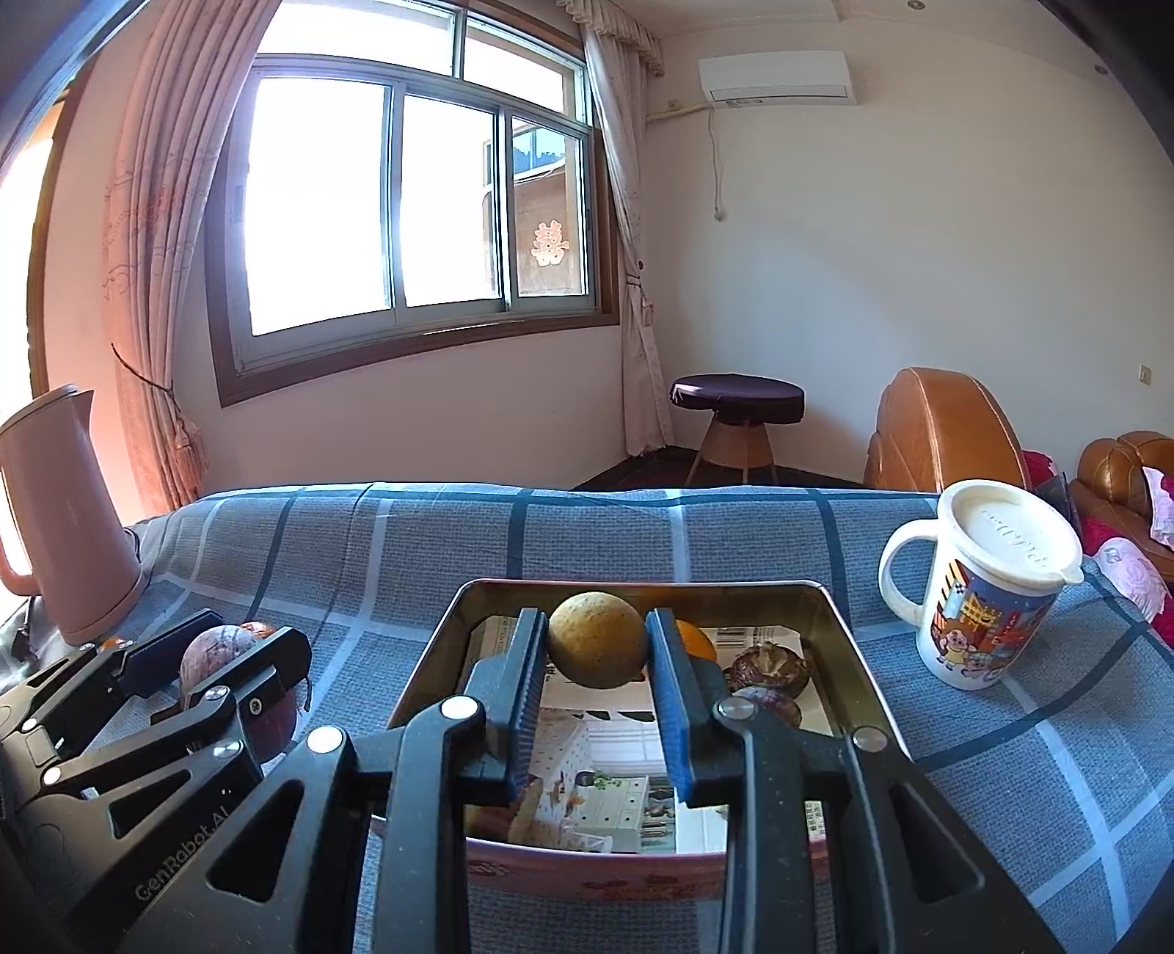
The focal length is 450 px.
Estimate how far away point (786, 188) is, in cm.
169.5
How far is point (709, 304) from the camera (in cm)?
218.3
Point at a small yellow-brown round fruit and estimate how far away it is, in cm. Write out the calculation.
Position in the image: (596, 639)
Endpoints: (598, 591), (598, 688)
Span in pixels = 688 - 591 = 97 px
True span ~ 2.5 cm
Distance = focal length * true span / span in pixels = 450 * 2.5 / 97 = 11.6 cm
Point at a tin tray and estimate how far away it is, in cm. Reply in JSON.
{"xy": [426, 676], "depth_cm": 18.3}
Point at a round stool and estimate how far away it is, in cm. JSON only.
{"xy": [738, 412], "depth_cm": 179.2}
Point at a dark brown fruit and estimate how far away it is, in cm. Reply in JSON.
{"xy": [771, 668], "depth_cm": 20.1}
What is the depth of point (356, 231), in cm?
108.3
